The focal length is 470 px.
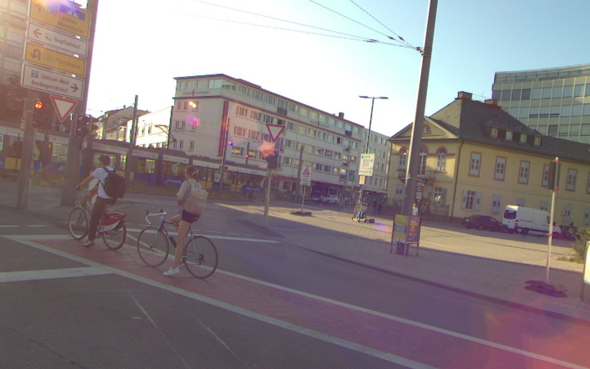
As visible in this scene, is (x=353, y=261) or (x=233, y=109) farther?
(x=233, y=109)

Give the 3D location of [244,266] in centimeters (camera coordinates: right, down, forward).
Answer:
(-101, 160, 942)

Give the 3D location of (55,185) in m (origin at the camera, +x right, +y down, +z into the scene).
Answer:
(-13.30, 0.05, 26.04)

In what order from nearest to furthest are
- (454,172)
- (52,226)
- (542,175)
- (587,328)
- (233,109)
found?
(587,328) < (52,226) < (454,172) < (542,175) < (233,109)

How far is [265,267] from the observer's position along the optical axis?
31.6ft

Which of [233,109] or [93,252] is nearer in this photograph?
[93,252]

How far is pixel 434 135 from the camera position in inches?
2085

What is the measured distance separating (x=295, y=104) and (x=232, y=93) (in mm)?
14669

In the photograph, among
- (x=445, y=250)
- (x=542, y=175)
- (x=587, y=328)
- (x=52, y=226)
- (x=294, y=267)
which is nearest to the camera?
(x=587, y=328)

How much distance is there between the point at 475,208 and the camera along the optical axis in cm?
5128

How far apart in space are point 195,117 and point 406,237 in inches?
2274

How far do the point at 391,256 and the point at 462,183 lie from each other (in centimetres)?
3957

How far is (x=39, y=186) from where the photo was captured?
24.6m

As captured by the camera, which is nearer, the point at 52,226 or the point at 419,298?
the point at 419,298

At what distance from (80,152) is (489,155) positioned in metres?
45.6

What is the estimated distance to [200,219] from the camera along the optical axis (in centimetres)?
768

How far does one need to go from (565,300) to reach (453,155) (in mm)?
42572

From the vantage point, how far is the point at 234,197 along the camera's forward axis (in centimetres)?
4089

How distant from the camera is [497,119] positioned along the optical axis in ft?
185

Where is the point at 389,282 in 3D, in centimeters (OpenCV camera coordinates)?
(201, 202, 981)

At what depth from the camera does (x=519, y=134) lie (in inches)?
2142

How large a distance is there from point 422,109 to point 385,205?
115ft

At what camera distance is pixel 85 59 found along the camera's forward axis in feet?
54.9
